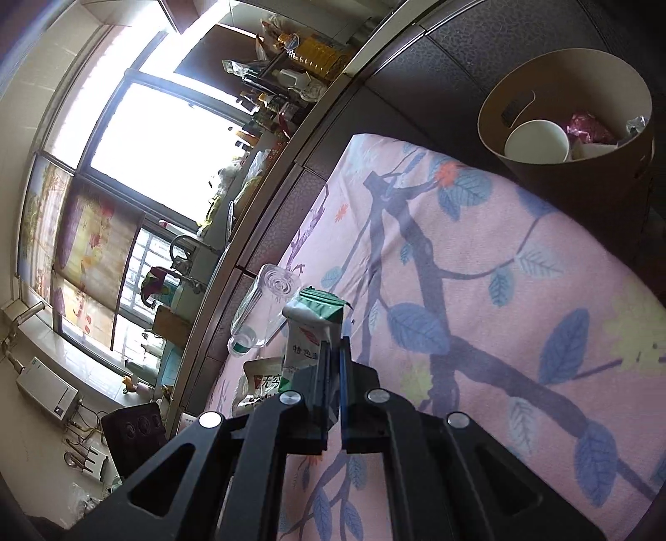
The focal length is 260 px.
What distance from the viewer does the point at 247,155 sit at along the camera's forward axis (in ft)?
3.770

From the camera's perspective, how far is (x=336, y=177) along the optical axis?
457 millimetres

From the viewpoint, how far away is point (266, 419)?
69mm

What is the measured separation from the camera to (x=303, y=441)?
0.069 meters

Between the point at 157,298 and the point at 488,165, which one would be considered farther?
the point at 157,298

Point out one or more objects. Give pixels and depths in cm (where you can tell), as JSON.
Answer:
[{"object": "bin", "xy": [499, 100], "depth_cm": 19.8}, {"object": "white cup", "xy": [536, 142]}]

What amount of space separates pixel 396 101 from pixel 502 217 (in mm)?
820

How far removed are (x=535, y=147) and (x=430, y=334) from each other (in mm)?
193

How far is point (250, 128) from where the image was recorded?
1.095 metres

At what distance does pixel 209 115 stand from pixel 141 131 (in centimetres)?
47.0

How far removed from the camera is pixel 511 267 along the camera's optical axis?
0.097 meters

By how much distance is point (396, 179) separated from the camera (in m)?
0.235

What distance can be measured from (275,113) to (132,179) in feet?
3.156

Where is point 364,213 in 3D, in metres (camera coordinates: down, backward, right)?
(-0.079, -0.275, 0.032)

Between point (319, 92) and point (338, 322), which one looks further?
point (319, 92)

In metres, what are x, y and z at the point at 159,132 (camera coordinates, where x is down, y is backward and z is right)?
(-0.888, -1.036, -1.026)

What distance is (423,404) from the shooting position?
117 mm

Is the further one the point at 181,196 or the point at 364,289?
the point at 181,196
